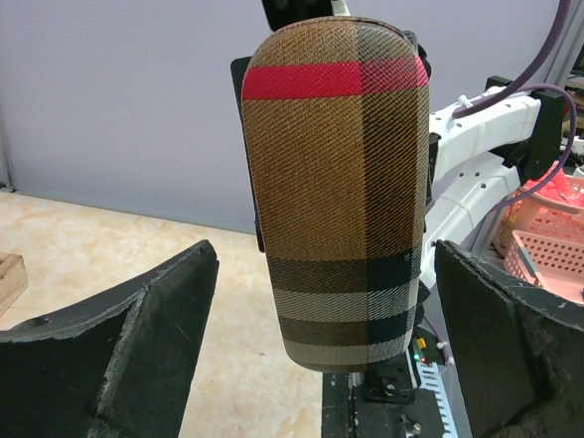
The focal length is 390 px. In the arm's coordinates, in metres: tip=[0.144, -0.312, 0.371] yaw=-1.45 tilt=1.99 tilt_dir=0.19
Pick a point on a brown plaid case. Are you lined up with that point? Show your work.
Brown plaid case: pixel (336, 85)
Where the gripper would land, going straight down: (314, 315)
Error right in the picture: about -0.005 m, ignoring height (the point only appears right of the landing spot because of the viewpoint)
Error up in the picture: about -0.010 m, ignoring height (the point only appears above the landing spot because of the viewpoint)
Picture right, in the arm's axes = (cos(yaw), sin(yaw)) = (cos(-1.45), sin(-1.45)) = (0.121, -0.993)
Picture up, in the arm's axes = (-sin(yaw), cos(yaw)) = (0.993, 0.121)
Move = error right * picture right + error up * picture up = -0.005 * (0.121, -0.993) + (-0.010) * (0.993, 0.121) = (-0.011, 0.004) m
New position = tip + move = (0.144, -0.312) + (-0.011, 0.004) = (0.133, -0.308) m
Distance to move = sqrt((-0.011)^2 + 0.004^2) = 0.012 m
Lined up (within 0.02 m)? 0.012 < 0.02, so yes
